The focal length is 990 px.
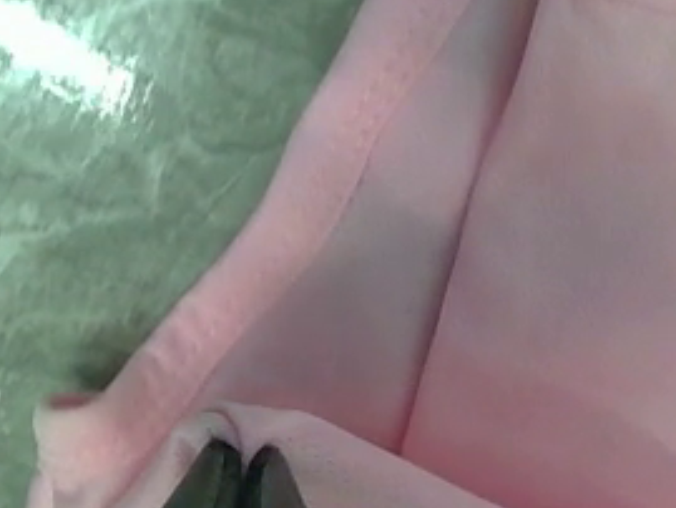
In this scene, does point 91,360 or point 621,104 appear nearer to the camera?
point 621,104

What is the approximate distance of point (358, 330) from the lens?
0.185 meters

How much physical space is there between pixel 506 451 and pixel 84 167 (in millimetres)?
97

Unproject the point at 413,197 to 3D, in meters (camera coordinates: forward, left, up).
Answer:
(0.174, -0.013, 0.010)

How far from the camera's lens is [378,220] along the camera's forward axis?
176mm

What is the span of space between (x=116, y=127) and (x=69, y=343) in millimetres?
45

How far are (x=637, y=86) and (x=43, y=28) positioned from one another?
0.097 metres

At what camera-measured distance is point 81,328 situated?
0.607ft

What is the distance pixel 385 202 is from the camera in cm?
17.5

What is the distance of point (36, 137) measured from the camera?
168 mm

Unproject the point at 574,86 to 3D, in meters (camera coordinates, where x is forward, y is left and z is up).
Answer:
(0.166, -0.038, 0.027)

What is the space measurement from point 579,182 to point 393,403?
0.054 metres

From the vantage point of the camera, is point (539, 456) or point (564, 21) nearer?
point (564, 21)

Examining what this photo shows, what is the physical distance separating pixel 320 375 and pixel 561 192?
56 millimetres

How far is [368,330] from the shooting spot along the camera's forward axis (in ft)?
0.606

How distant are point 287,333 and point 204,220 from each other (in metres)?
0.026

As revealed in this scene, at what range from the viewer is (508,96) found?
0.168 m

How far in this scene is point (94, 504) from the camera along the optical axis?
0.622ft

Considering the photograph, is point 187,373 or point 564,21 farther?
point 187,373

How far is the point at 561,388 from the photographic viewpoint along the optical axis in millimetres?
189

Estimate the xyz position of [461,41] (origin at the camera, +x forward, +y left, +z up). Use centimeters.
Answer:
(16.3, -2.0, 3.4)
